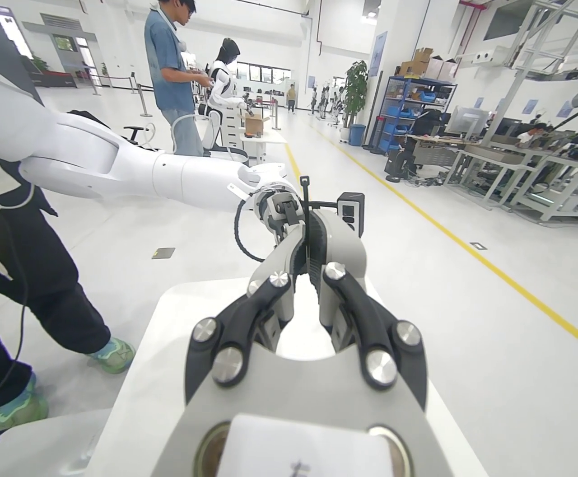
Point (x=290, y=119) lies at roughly 621.5 centimetres from the camera.
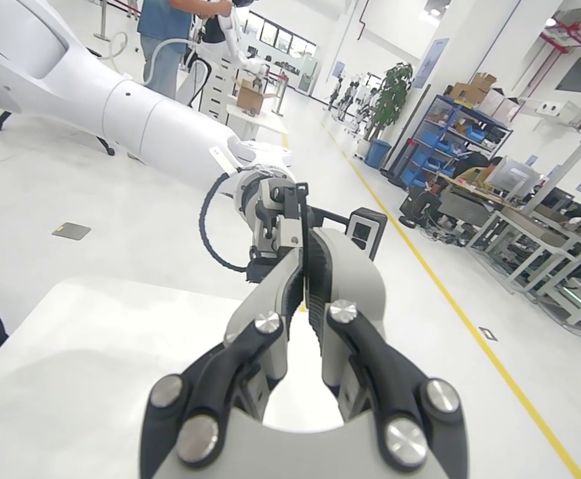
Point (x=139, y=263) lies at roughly 149.2 centimetres from the camera.
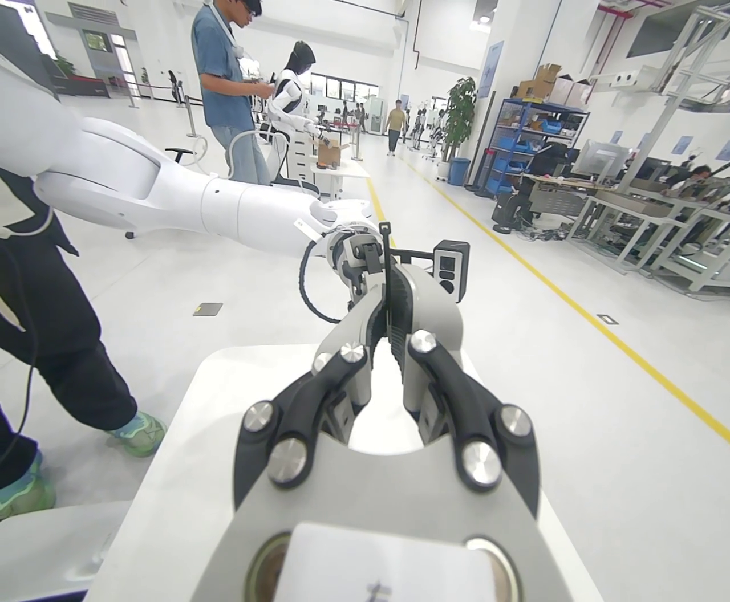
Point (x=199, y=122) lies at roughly 512.1 centimetres from the camera.
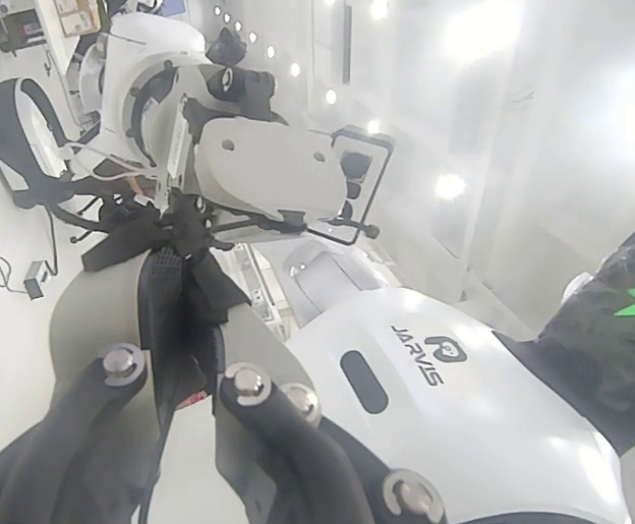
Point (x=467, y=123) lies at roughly 527.3 centimetres from the camera.
